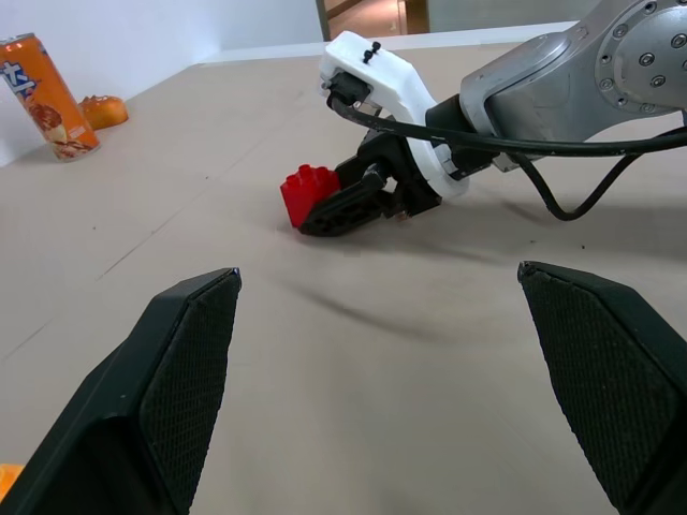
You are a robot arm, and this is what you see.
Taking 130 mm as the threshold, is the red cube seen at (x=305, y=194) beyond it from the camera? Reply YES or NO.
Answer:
YES
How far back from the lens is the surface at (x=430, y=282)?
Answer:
Around 262 mm.
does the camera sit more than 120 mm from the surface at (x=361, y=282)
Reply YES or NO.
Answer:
YES
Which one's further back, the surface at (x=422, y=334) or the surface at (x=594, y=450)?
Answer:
The more distant is the surface at (x=422, y=334).
